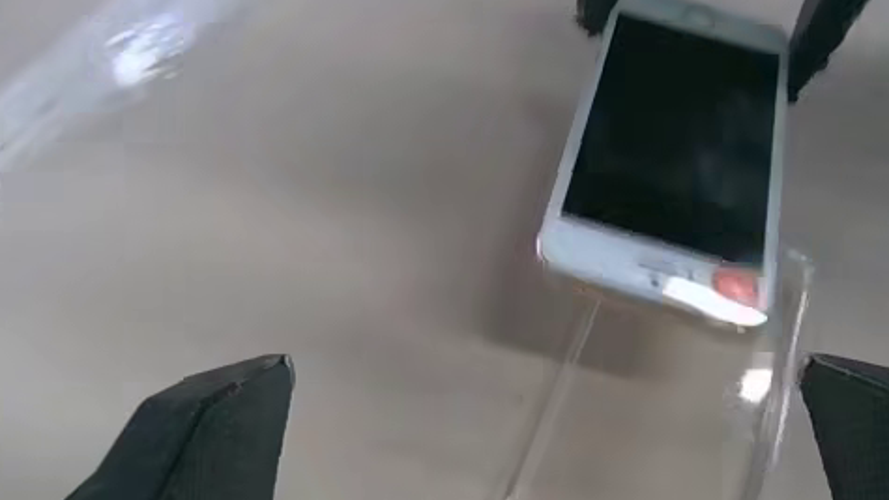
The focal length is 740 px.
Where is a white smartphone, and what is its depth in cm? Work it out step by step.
Pixel: (663, 203)
Edges: (574, 124), (779, 182)
Size in pixels = sqrt((779 - 574)^2 + (182 - 124)^2) = 213 px
Actual size: about 5.5 cm
Distance = focal length * actual size / size in pixels = 740 * 5.5 / 213 = 19.1 cm
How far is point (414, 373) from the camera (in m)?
0.19
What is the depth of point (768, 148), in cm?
19.5
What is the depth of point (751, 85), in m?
0.21
